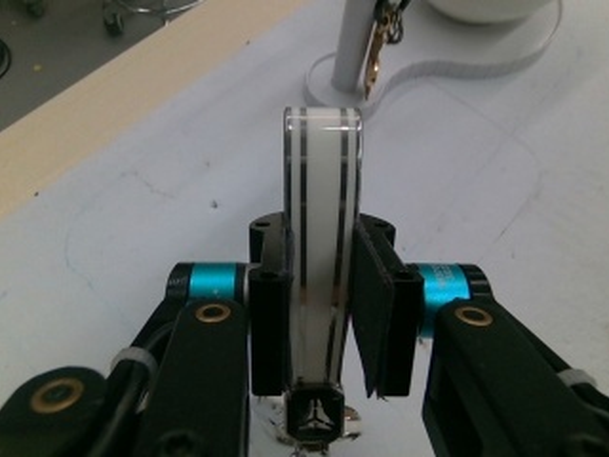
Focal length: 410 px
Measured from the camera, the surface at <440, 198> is 29 cm away.
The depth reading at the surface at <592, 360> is 25 cm.
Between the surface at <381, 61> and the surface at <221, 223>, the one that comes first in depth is the surface at <221, 223>.
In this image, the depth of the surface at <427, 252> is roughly 27 cm.
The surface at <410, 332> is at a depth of 8 cm.
